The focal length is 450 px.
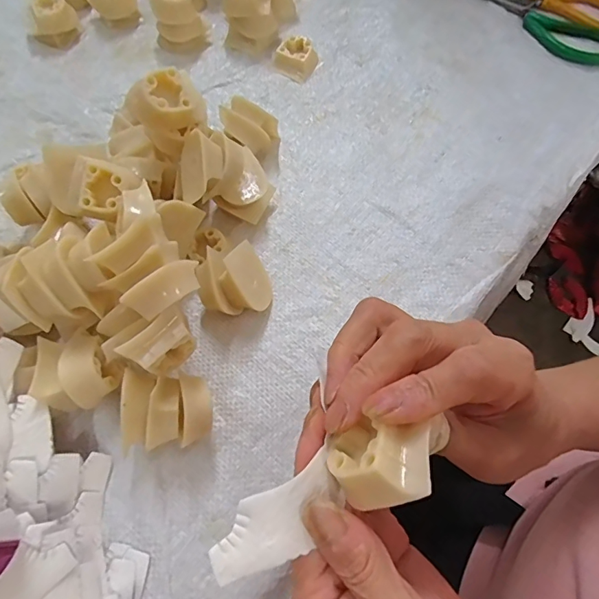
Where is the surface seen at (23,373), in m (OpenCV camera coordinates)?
(-0.163, 0.044, 0.263)

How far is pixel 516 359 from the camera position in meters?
0.175

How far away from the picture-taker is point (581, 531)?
253 millimetres

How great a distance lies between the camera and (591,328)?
3.614 ft

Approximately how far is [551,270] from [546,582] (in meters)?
1.106

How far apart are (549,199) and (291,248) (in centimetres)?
22.1

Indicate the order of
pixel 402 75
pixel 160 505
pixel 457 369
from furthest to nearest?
pixel 402 75 → pixel 160 505 → pixel 457 369

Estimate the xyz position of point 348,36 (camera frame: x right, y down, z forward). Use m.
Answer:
(0.049, -0.264, 0.449)

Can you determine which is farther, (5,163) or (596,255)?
(596,255)

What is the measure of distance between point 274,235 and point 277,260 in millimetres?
23

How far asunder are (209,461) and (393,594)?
0.157 meters

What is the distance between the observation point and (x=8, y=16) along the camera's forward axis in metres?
0.457

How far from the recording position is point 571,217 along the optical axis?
3.817ft

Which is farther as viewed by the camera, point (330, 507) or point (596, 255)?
point (596, 255)

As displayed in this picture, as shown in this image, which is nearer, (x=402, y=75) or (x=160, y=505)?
(x=160, y=505)

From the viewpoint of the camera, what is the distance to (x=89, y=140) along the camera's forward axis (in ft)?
1.280

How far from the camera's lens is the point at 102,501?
0.887 ft

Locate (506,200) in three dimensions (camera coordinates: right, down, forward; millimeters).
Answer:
(171, -82, 369)

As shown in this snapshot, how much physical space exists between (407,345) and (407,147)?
10.67 inches

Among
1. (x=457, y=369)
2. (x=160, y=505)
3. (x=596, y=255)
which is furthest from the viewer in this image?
(x=596, y=255)

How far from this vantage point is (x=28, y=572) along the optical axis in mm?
220

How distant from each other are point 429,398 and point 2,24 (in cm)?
55.1

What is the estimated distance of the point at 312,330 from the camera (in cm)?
32.2
